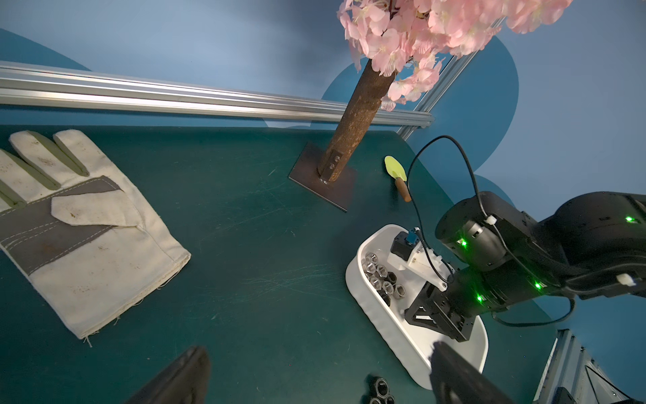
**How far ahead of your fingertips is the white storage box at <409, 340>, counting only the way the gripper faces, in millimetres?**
143 millimetres.

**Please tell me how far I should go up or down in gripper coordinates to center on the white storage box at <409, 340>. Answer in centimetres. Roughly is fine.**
19 centimetres down.

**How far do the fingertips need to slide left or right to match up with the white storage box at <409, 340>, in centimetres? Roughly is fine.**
12 centimetres to the right.

